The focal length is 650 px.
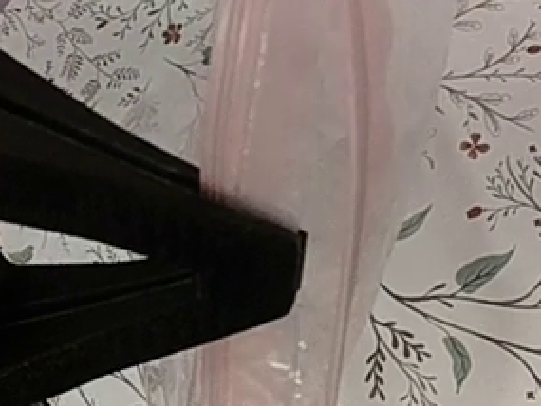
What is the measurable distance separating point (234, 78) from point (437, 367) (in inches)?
9.20

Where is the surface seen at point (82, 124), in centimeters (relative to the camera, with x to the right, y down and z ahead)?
(-3.0, -1.2, 9.9)

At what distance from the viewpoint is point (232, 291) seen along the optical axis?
0.10 m

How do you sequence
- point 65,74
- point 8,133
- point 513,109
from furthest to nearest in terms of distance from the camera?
point 65,74 → point 513,109 → point 8,133

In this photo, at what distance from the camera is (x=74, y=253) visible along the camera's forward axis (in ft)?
1.35

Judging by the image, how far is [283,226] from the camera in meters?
0.10

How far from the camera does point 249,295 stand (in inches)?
4.01

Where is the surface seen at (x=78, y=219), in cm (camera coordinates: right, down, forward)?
(-2.7, 0.3, 8.8)

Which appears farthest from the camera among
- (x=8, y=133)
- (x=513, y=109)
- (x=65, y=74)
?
(x=65, y=74)

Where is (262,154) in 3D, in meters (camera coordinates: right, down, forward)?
(-0.001, -0.007, 0.099)

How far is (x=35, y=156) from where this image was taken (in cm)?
8.4

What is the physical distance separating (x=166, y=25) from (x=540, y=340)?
0.33 metres

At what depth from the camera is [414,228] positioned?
0.32 metres

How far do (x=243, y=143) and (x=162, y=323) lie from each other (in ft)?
0.10

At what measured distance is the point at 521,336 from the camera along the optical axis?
0.28m

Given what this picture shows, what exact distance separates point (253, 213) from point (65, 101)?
0.117ft

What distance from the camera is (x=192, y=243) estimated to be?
0.10m

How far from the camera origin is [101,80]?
466 mm

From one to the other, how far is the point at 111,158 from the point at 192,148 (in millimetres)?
311

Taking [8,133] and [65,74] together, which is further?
[65,74]

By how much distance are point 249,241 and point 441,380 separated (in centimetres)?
22.1
